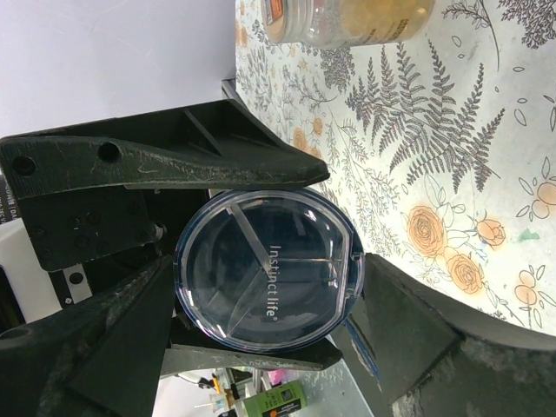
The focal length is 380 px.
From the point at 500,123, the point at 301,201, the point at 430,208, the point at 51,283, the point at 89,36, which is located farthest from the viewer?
the point at 89,36

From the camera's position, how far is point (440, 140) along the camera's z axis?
0.245 meters

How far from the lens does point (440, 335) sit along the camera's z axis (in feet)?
0.250

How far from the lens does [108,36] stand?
0.604 meters

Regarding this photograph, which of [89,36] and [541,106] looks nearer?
[541,106]

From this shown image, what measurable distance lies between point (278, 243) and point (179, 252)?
38 mm

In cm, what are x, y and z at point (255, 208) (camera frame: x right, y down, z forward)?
(-0.9, 0.0, 14.4)

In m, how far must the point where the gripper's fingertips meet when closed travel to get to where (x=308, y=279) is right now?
0.017

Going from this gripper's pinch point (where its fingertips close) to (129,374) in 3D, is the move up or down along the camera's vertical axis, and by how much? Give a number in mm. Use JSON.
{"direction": "down", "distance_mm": 22}

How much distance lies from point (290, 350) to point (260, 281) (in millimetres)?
34

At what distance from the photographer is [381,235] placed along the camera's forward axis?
33.4 centimetres

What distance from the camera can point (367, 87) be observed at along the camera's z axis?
1.003 ft

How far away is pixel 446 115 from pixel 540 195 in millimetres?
75

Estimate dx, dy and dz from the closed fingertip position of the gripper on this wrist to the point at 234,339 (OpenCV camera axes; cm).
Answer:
(-1.4, 3.4, 0.4)

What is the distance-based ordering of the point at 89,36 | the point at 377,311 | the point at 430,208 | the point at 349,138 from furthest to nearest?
1. the point at 89,36
2. the point at 349,138
3. the point at 430,208
4. the point at 377,311

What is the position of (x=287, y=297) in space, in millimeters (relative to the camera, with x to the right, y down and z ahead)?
(4, 36, 150)

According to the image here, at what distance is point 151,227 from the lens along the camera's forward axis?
0.164 meters

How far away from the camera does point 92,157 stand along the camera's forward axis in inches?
5.17

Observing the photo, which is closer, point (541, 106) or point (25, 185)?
point (25, 185)

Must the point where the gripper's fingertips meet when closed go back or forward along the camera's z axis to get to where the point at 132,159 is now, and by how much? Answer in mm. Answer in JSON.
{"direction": "back", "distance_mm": 20}

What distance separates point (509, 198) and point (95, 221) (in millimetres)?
211

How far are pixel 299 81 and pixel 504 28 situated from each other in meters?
0.251

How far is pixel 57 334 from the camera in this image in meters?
0.068

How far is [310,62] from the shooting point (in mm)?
386

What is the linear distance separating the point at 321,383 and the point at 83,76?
63.1cm

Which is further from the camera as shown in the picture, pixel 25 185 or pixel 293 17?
pixel 293 17

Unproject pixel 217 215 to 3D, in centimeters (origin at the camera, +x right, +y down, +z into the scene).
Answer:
(-2.3, 0.3, 14.3)
